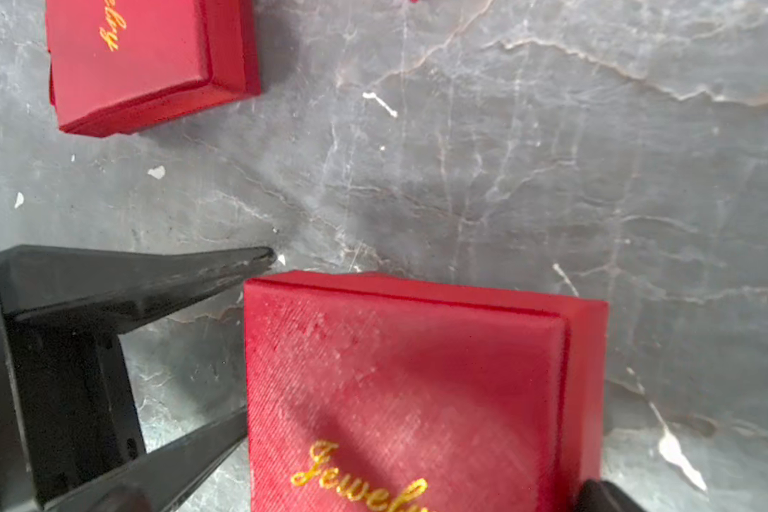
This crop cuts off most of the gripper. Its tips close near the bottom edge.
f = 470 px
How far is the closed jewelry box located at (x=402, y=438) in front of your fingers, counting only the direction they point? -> About 11 mm.
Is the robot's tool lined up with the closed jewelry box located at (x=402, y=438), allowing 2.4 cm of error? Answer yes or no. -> Yes.
